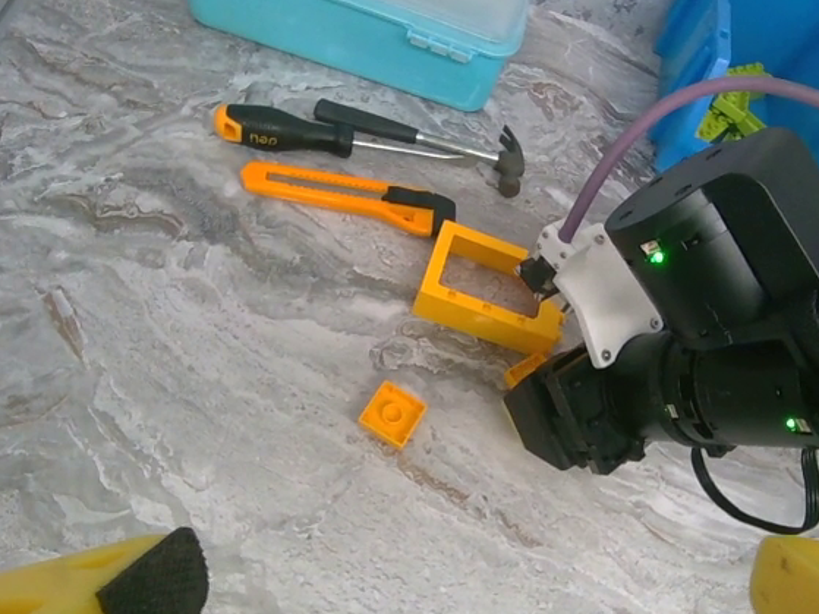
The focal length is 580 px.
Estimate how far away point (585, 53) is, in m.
0.580
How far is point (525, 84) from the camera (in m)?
0.536
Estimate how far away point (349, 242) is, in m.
0.413
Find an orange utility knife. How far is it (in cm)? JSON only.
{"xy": [419, 211], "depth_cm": 42.3}
